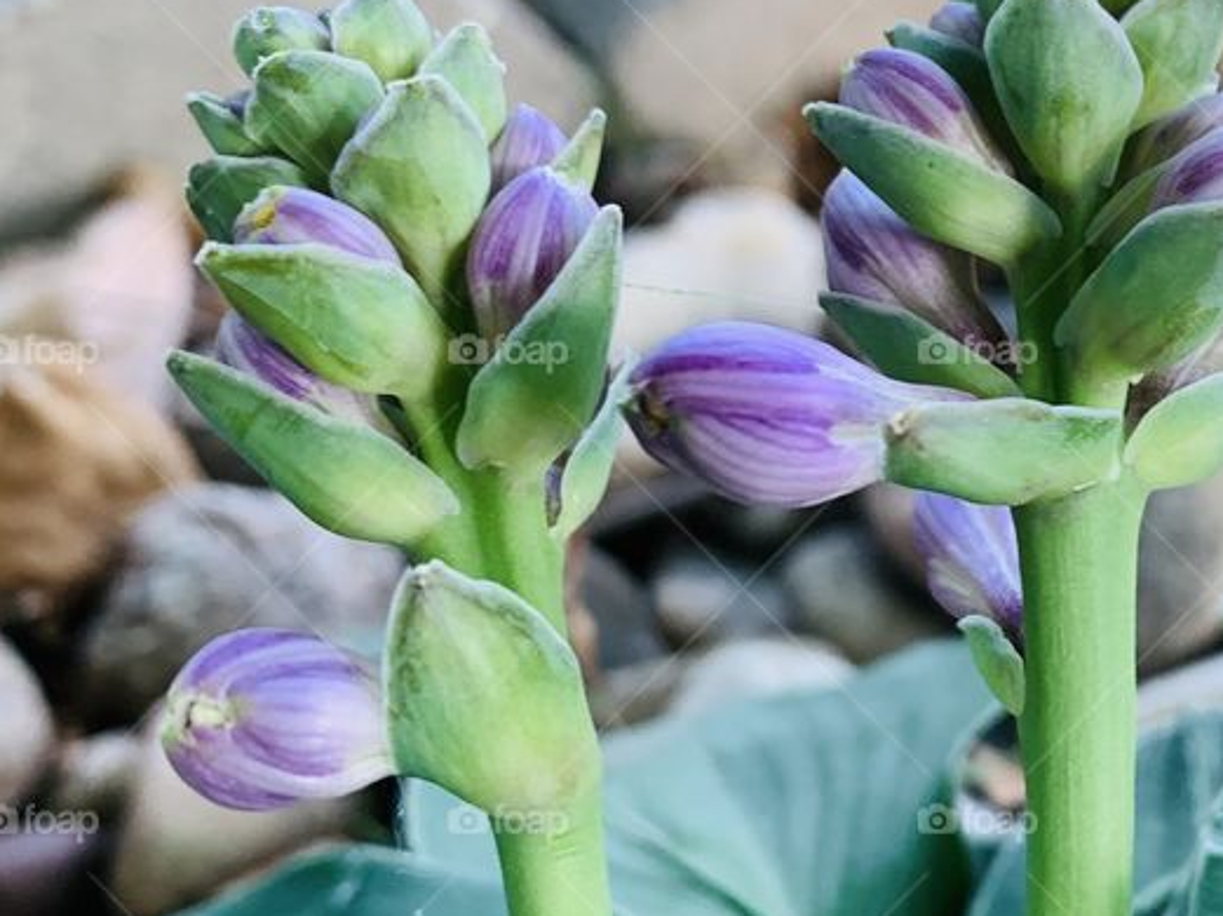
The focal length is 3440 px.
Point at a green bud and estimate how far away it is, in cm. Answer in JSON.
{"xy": [320, 456], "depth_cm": 22.5}
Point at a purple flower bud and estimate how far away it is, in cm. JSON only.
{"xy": [766, 414], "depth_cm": 22.7}
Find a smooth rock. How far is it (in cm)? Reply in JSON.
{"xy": [134, 36], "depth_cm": 59.7}
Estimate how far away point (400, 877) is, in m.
0.336
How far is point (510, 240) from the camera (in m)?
0.230
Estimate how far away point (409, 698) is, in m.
0.227
